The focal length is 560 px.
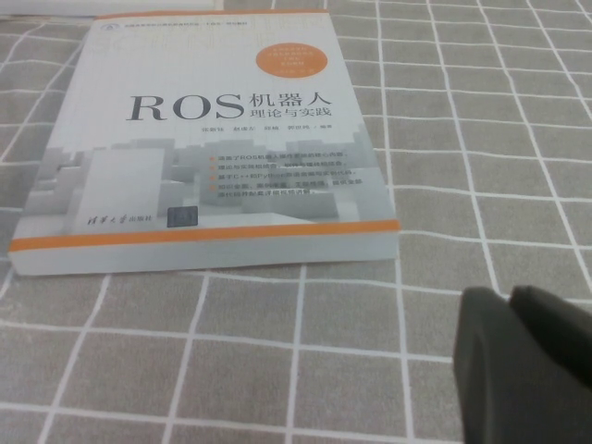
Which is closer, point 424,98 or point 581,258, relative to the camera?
point 581,258

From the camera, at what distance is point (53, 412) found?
228 millimetres

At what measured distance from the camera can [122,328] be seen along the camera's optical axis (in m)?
0.257

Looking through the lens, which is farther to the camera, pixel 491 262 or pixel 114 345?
pixel 491 262

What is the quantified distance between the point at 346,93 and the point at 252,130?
74 millimetres

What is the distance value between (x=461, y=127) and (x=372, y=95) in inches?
2.68

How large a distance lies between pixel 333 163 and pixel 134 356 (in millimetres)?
147

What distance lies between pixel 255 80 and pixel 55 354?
0.710 feet

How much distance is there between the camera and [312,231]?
27.4 cm

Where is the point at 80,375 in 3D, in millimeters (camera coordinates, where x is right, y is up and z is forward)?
(-89, -63, 240)

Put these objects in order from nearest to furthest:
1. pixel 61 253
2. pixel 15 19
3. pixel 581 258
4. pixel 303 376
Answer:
pixel 303 376
pixel 61 253
pixel 581 258
pixel 15 19

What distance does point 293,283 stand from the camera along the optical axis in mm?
278

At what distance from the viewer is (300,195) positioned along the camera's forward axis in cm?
29.2

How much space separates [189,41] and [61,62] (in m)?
0.103

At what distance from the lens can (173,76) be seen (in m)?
0.379

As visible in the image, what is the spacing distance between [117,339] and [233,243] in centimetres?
6.9

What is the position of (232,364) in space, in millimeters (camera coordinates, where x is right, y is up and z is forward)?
(-24, -60, 244)

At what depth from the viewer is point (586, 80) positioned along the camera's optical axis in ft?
1.398

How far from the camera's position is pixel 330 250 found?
0.920 feet

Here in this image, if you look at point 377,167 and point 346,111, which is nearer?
point 377,167

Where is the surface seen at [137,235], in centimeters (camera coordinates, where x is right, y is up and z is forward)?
(-7.3, -0.3, 27.0)

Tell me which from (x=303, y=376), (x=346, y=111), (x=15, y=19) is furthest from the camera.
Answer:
(x=15, y=19)

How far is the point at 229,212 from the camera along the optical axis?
0.925ft
